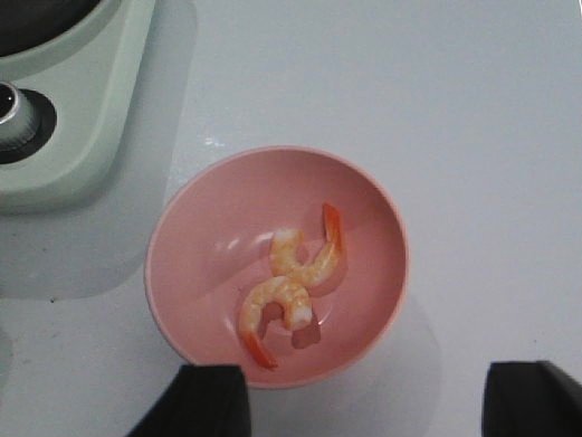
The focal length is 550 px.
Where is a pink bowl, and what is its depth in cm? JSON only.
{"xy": [207, 257], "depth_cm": 31.8}
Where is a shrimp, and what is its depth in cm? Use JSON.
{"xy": [282, 290], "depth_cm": 31.9}
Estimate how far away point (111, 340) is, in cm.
32.5
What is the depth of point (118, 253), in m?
0.347
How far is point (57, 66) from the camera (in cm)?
33.1
